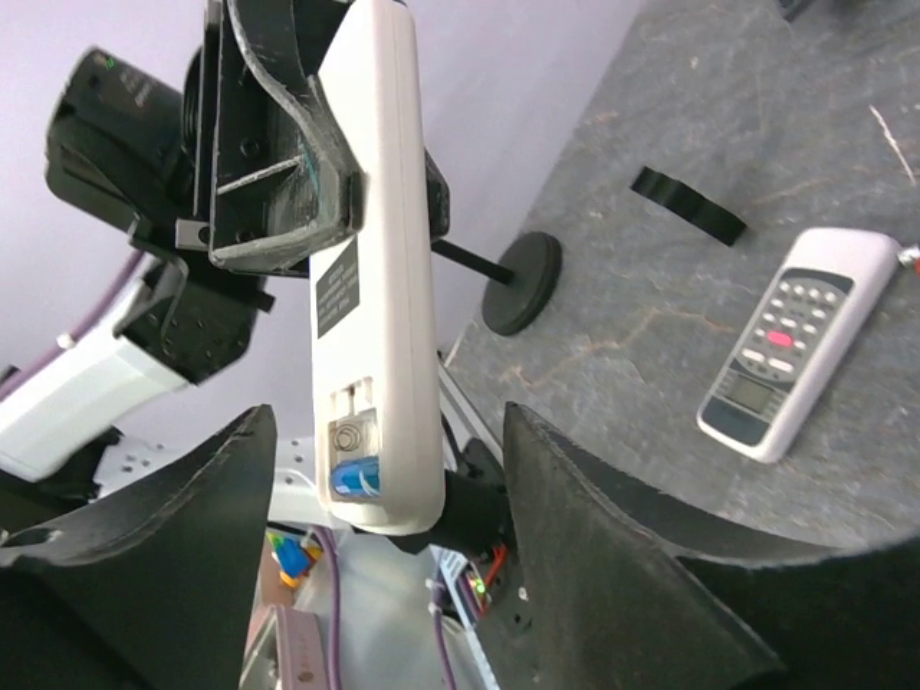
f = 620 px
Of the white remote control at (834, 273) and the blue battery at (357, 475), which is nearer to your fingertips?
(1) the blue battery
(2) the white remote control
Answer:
(1)
